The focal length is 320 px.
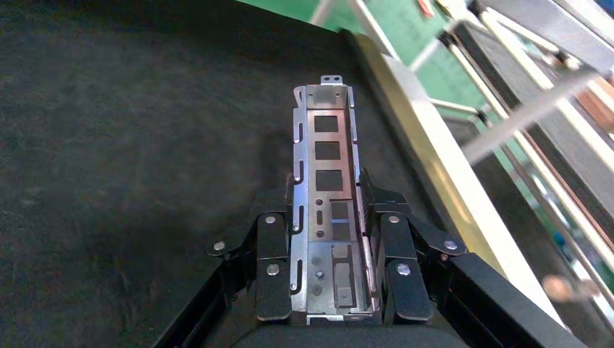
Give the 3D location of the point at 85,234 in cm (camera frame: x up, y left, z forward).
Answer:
(-3.1, 12.4, 17.4)

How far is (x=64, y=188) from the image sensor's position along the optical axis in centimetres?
18.0

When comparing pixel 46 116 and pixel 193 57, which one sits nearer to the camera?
pixel 46 116

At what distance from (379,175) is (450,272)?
24.1 centimetres

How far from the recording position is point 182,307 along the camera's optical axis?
8.4cm

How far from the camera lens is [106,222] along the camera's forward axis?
182mm

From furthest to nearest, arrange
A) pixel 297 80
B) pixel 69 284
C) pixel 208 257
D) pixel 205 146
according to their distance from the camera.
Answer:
pixel 297 80, pixel 205 146, pixel 69 284, pixel 208 257

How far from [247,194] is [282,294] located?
0.520 feet

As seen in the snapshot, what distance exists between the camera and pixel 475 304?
0.094 m

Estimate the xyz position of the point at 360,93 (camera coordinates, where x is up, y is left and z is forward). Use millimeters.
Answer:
(108, -67, 402)

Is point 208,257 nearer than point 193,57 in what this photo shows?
Yes

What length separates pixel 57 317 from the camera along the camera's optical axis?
0.498ft

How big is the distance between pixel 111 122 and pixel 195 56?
0.110 metres

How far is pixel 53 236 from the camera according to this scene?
0.166m

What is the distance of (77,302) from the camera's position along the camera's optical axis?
0.519ft

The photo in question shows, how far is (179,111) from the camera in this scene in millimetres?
248

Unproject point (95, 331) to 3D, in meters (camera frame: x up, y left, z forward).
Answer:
(-0.077, 0.106, 0.156)

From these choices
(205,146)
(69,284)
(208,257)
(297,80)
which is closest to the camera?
(208,257)

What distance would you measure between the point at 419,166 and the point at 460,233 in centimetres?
8.9

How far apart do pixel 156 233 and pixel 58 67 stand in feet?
0.449

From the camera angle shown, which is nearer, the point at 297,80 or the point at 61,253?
the point at 61,253

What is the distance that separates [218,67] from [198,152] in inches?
4.08

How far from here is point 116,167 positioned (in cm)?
20.1
